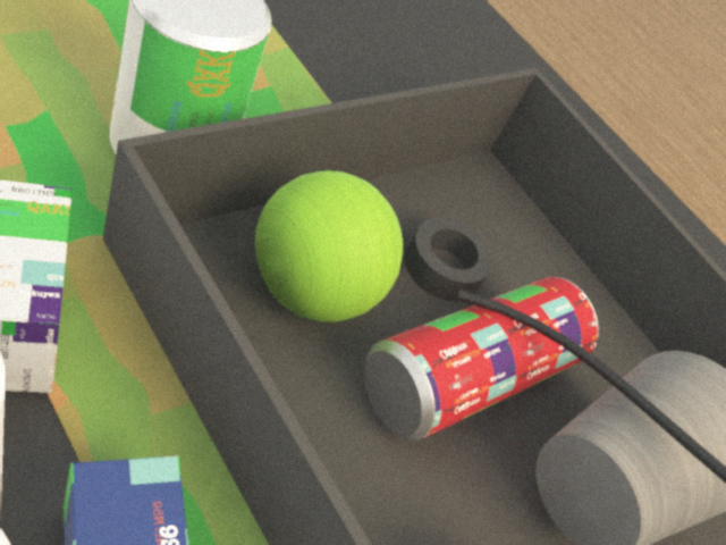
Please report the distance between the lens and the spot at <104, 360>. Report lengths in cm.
roughly 41.8 cm
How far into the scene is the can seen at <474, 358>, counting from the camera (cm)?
roughly 42.5 cm
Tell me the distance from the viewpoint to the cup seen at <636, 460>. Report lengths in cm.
roughly 38.6 cm
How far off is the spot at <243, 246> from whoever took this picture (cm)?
roughly 48.8 cm
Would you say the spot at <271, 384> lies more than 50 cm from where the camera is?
no
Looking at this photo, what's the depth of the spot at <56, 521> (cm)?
roughly 36.5 cm
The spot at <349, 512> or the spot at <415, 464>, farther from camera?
the spot at <415, 464>
